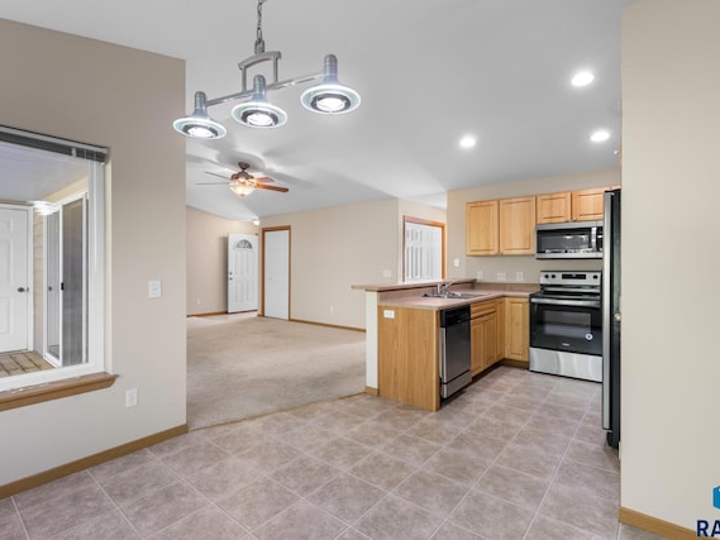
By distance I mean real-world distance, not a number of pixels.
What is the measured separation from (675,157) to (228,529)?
2.67m

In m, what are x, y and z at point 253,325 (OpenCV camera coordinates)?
(-2.20, 1.15, 7.30)

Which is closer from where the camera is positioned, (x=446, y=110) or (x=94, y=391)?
(x=94, y=391)

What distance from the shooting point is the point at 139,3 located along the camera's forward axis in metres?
1.97

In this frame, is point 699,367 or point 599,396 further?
point 599,396

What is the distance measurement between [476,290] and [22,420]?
15.9 feet

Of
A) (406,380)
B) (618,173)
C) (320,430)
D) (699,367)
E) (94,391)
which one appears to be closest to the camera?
(699,367)

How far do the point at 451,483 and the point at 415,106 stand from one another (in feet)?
10.2

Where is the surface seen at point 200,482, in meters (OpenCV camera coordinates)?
(-0.92, 1.23, 2.04)

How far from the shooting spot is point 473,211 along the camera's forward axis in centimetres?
513

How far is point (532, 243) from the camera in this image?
4.63 metres

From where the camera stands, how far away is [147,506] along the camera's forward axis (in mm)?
1824

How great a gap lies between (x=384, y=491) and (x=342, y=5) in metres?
2.78

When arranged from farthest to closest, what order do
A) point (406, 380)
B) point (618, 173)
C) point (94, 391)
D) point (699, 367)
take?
point (618, 173) → point (406, 380) → point (94, 391) → point (699, 367)

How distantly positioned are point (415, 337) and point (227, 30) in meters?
2.69

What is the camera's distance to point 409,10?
2179 mm

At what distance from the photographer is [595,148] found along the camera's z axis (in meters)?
3.97

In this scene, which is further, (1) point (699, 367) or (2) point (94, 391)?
(2) point (94, 391)

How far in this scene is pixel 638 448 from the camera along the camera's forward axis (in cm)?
175

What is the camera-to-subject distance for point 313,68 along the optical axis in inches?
108

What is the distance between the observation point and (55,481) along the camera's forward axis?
6.67 ft

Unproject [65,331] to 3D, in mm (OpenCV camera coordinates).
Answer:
(-2065, 434, 2442)

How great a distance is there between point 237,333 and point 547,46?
597 cm
